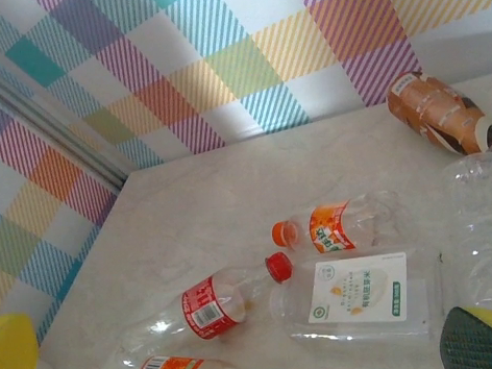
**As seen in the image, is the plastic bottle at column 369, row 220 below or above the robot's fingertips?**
above

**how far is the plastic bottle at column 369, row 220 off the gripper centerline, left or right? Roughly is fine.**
right 13 centimeters

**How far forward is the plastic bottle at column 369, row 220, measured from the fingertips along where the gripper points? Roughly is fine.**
27 centimeters

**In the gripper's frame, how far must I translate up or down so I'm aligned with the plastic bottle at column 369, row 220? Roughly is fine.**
down 14 centimeters

